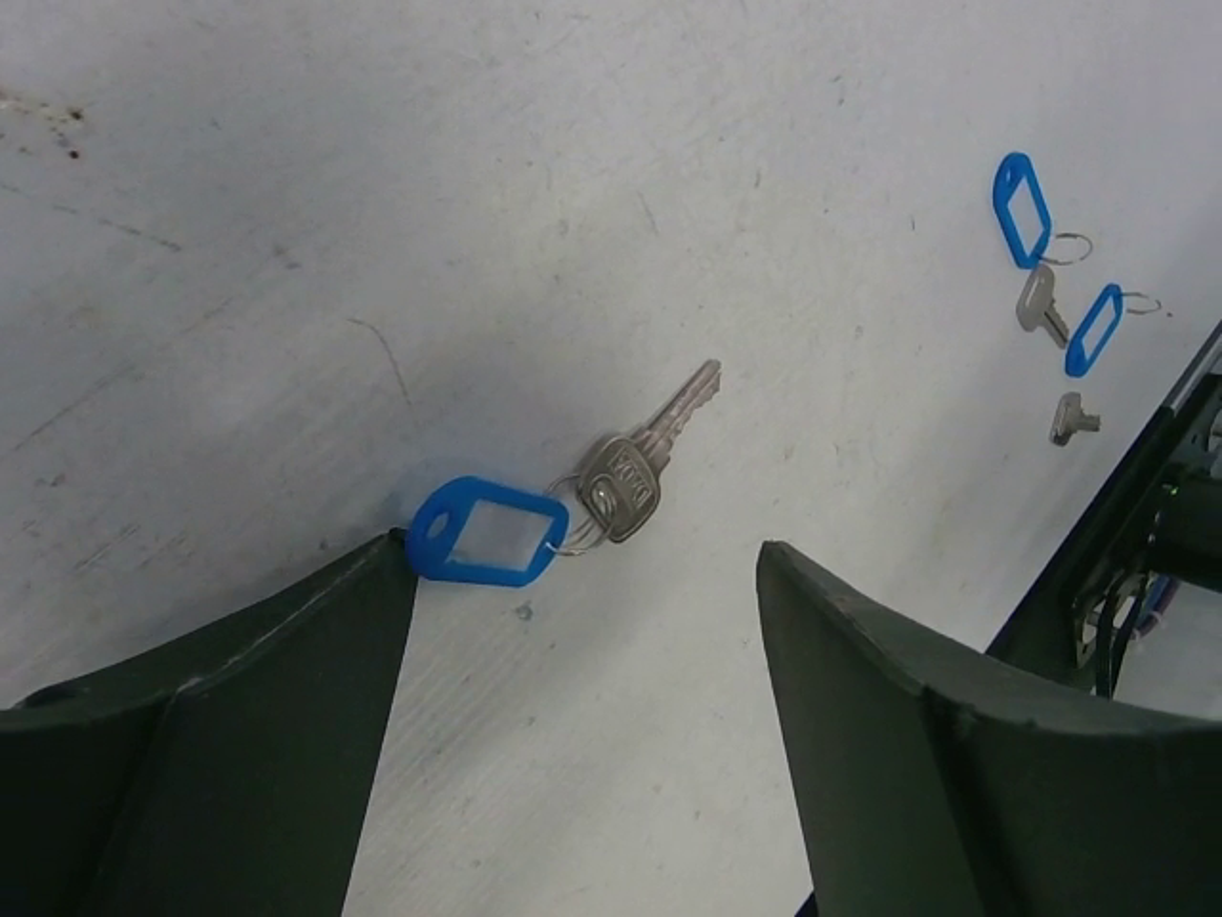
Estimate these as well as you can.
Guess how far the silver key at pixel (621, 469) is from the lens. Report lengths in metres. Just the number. 0.18
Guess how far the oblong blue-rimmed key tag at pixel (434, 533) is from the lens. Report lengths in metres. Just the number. 0.16
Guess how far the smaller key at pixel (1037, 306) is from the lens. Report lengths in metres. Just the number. 0.29
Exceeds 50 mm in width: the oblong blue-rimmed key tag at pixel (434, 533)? No.
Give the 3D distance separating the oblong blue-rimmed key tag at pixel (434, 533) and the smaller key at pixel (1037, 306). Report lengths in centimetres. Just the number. 26
